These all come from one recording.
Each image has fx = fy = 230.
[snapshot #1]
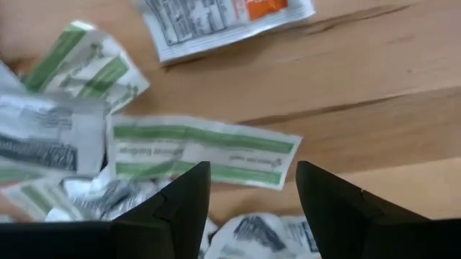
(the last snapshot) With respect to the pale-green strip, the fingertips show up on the right side of the frame.
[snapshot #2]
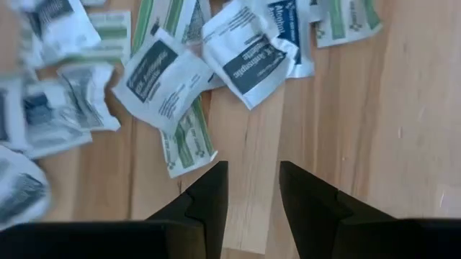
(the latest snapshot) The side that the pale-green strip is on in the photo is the right.
